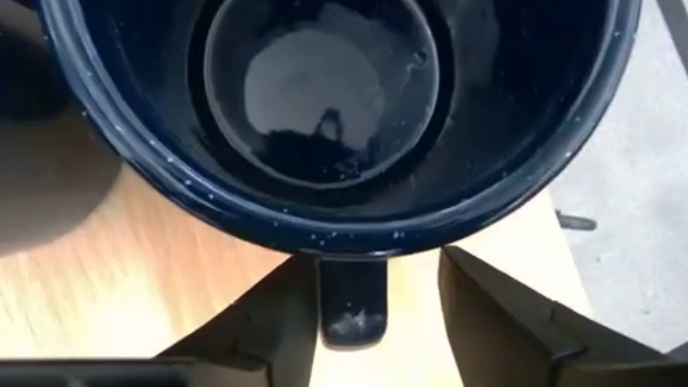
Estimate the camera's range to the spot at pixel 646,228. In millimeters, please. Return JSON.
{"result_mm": 1147}
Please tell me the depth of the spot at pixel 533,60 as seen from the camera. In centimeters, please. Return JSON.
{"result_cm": 9.2}
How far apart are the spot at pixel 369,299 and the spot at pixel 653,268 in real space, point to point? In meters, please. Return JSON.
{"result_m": 1.317}
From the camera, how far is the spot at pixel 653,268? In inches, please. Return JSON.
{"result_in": 45.2}
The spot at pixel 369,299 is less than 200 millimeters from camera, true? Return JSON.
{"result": true}
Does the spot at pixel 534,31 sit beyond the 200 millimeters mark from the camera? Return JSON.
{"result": false}
